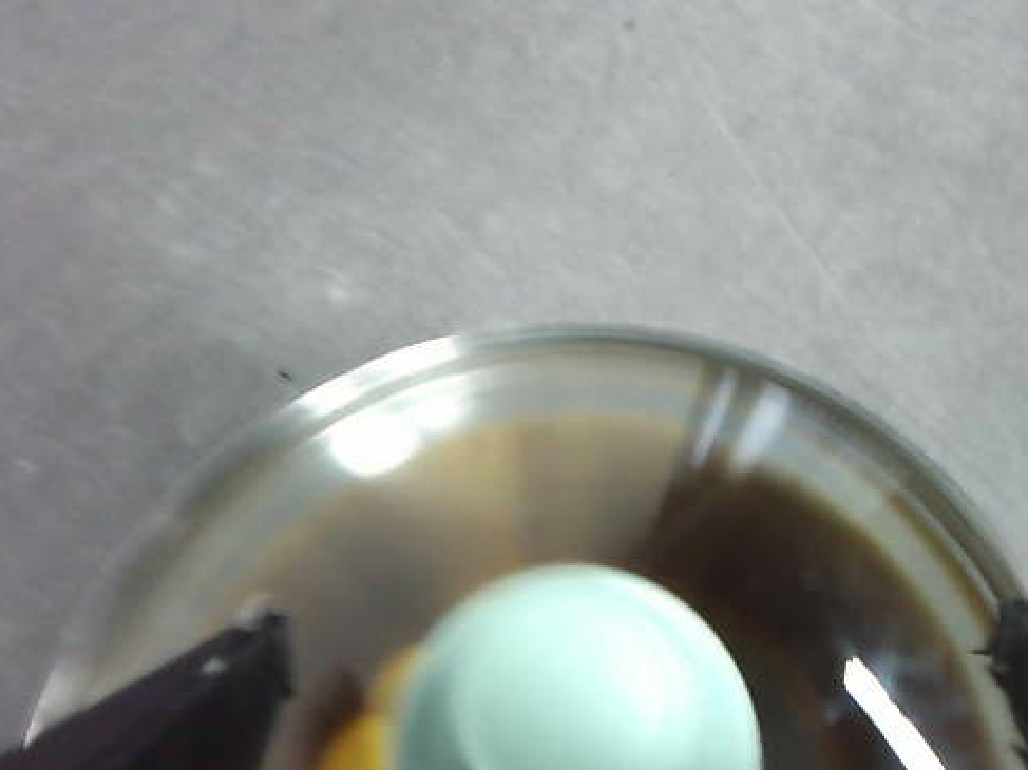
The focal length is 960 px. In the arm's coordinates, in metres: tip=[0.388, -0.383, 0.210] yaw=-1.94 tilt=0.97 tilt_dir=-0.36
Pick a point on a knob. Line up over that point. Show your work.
Knob: pixel (581, 745)
Going straight down, the gripper lands at: (652, 636)
Offset right in the image ≈ -0.008 m
Offset up in the image ≈ -0.016 m
Image right, in the arm's axes = (cos(yaw), sin(yaw)) = (cos(-1.94), sin(-1.94)) = (-0.361, -0.933)
Image up, in the arm's axes = (-sin(yaw), cos(yaw)) = (0.933, -0.361)
Move = offset right × image right + offset up × image up = -0.008 × (-0.361, -0.933) + (-0.016) × (0.933, -0.361) = (-0.012, 0.013) m
New position = tip + move = (0.388, -0.383) + (-0.012, 0.013) = (0.376, -0.370) m
Length of the move = √((-0.012)² + 0.013²) = 0.018 m
Lined up to begin with (within 0.02 m)? 0.018 < 0.02, so yes
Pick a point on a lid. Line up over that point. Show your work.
Lid: pixel (798, 534)
Going straight down, the gripper lands at: (652, 636)
Offset right in the image ≈ 0.025 m
Offset up in the image ≈ 0.030 m
Image right, in the arm's axes = (cos(yaw), sin(yaw)) = (cos(-1.94), sin(-1.94)) = (-0.361, -0.933)
Image up, in the arm's axes = (-sin(yaw), cos(yaw)) = (0.933, -0.361)
Move = offset right × image right + offset up × image up = 0.025 × (-0.361, -0.933) + 0.030 × (0.933, -0.361) = (0.019, -0.034) m
New position = tip + move = (0.388, -0.383) + (0.019, -0.034) = (0.407, -0.417) m
Length of the move = √(0.019² + (-0.034)²) = 0.039 m
Lined up to begin with (within 0.02 m)? 0.039 ≥ 0.02, so no
